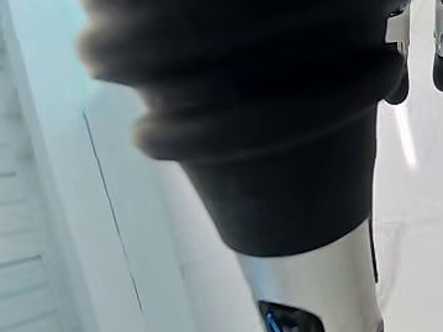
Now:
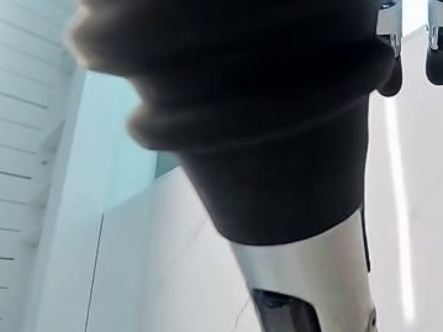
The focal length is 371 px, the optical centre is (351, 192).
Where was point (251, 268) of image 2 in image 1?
on the gripper
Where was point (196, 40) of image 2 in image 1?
on the gripper
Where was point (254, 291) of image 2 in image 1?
on the gripper
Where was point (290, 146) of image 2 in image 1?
on the gripper
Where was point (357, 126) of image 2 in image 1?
on the gripper
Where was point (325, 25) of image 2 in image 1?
on the gripper
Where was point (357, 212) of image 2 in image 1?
on the gripper
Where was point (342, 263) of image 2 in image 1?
on the gripper
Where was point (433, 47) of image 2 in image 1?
on the gripper
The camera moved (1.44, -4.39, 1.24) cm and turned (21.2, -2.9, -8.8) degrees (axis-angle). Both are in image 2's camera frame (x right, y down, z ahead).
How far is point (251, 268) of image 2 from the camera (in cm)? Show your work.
Match in image 1: it moves with the camera, so can't triangulate
Estimated depth: about 6.9 cm
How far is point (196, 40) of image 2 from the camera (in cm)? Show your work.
Match in image 1: it moves with the camera, so can't triangulate
Estimated depth: about 4.9 cm
